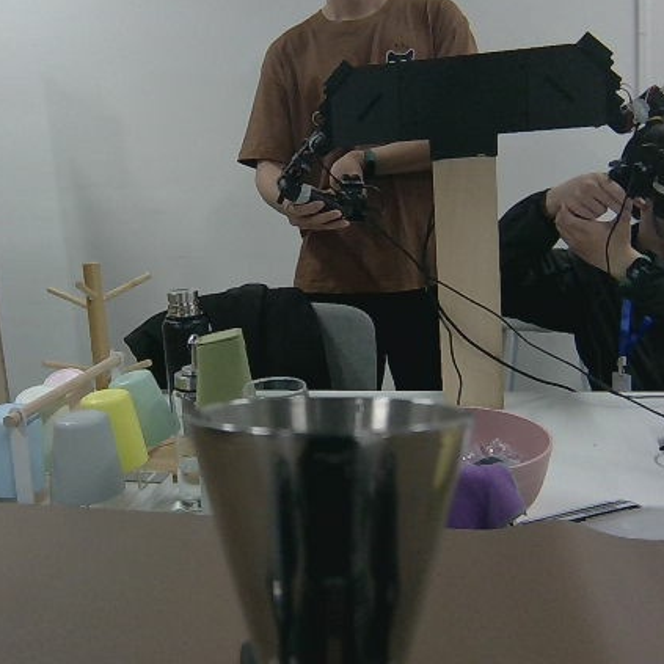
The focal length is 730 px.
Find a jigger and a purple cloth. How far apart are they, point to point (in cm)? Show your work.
Jigger: at (332, 487), depth ≈ 12.9 cm
Purple cloth: at (488, 499), depth ≈ 68.5 cm
Gap across the image ≈ 25.4 cm
Depth gap = 68.5 - 12.9 = 55.6 cm
Distance = sqrt(gap across the image^2 + depth gap^2) = sqrt(25.4^2 + 55.6^2) = 61.1 cm
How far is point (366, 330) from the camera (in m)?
1.419
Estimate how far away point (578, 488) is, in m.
0.869
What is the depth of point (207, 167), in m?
2.581
